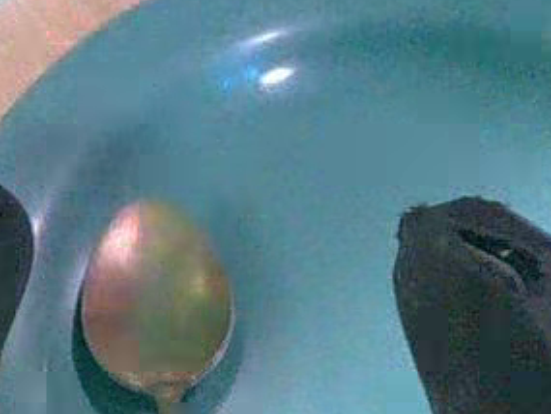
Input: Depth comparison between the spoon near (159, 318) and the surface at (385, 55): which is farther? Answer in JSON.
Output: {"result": "surface at (385, 55)"}
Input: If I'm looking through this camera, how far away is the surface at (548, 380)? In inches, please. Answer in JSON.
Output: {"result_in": 3.0}
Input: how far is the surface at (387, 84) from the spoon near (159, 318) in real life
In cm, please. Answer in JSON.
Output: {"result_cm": 10.2}
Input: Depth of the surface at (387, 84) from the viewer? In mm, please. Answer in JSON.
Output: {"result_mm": 249}
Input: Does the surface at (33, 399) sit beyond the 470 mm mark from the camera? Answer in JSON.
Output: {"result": false}
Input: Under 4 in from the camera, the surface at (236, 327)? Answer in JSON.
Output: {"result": false}
